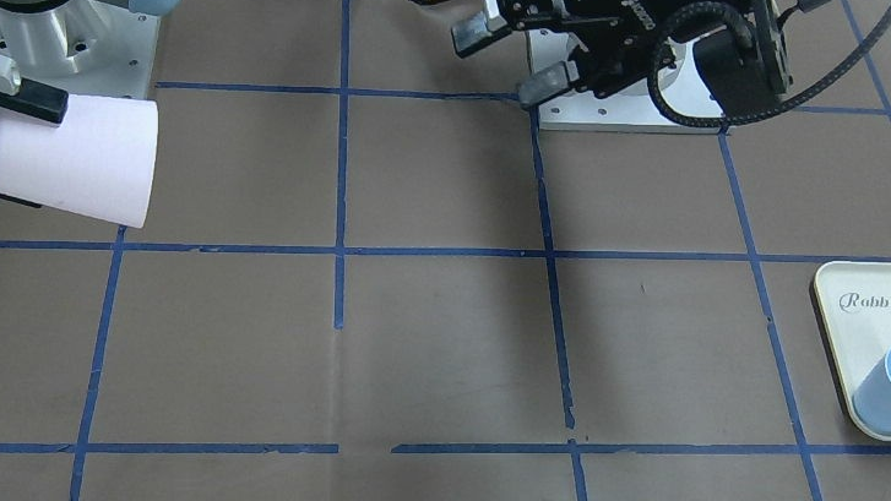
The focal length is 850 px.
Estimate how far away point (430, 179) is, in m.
1.03
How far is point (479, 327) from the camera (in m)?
0.93
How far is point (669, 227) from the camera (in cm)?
100.7
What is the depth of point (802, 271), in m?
0.98
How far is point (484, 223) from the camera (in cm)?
99.6
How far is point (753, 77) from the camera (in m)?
0.45
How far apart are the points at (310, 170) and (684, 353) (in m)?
0.48
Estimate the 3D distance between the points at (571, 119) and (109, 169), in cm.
73.2
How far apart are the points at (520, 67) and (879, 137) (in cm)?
46.7
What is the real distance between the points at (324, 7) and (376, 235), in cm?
37.8
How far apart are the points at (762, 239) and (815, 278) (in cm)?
7.4
